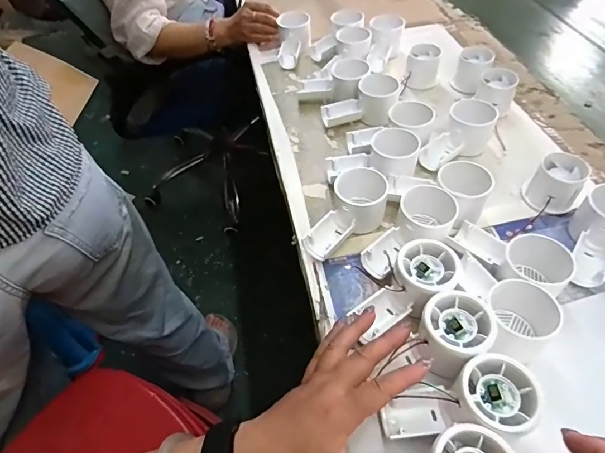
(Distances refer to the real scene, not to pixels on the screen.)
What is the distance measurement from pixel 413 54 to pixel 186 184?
106.2cm

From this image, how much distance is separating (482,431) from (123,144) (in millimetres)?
1751

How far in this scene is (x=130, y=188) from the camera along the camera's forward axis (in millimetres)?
1675

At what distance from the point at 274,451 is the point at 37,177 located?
1.266ft

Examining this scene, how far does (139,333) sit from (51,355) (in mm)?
183

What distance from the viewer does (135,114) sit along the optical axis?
1072 millimetres

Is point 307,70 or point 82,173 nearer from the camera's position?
point 82,173

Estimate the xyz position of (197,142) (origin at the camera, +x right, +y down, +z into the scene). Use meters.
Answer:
(-0.455, -0.365, 1.739)

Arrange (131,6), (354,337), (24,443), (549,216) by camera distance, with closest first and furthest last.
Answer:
(354,337) → (549,216) → (24,443) → (131,6)

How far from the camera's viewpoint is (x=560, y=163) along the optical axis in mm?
465

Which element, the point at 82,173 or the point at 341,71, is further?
the point at 341,71

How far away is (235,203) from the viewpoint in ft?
4.606

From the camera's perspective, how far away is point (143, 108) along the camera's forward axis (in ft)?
3.513

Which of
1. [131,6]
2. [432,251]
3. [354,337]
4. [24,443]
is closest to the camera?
[354,337]

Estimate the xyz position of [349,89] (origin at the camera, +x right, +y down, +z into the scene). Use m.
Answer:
(0.069, -0.204, 0.596)

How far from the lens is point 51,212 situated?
1.520 feet

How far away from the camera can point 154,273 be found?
2.394ft

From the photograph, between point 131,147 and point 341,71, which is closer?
point 341,71

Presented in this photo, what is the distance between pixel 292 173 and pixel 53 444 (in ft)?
1.800

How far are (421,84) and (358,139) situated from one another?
0.620 ft

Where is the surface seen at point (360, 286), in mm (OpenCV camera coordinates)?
(62, 64, 425)

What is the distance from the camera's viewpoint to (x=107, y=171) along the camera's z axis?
1650mm

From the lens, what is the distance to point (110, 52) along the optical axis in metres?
0.900
